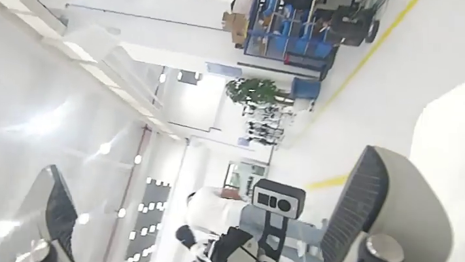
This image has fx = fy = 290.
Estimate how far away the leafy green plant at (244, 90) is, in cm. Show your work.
Actual size: about 114.2 cm
Endpoints: (225, 90), (279, 92)
Apparent size = sqrt((279 - 225)^2 + (92 - 90)^2) = 54 px
Depth = focal length * actual size / apparent size = 290 * 114.2 / 54 = 613.3 cm
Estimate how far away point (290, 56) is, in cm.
539.5
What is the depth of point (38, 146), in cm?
531.7
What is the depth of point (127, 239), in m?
7.488
